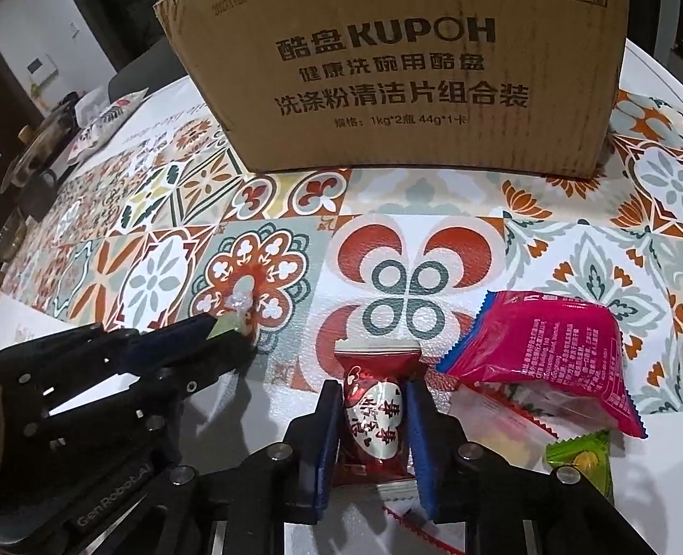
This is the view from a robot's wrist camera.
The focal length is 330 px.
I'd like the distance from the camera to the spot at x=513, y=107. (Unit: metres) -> 0.13
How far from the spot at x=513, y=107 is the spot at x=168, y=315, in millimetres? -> 231
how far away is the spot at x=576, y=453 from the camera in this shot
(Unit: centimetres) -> 8
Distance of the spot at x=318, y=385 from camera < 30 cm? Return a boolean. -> True
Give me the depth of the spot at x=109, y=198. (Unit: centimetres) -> 35
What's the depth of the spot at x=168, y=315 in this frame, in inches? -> 8
